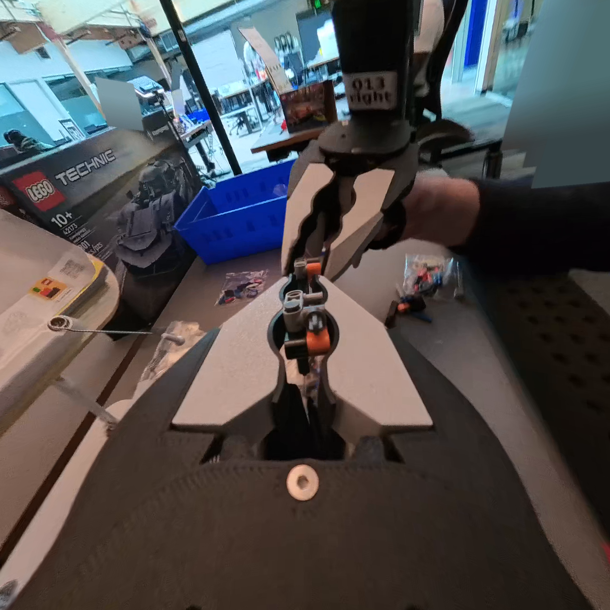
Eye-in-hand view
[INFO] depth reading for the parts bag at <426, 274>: 36.4 cm
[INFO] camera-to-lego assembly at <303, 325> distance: 9.7 cm
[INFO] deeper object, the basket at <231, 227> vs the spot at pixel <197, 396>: The basket at <231, 227>
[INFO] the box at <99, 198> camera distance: 39.4 cm
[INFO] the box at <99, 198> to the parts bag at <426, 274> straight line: 50.5 cm
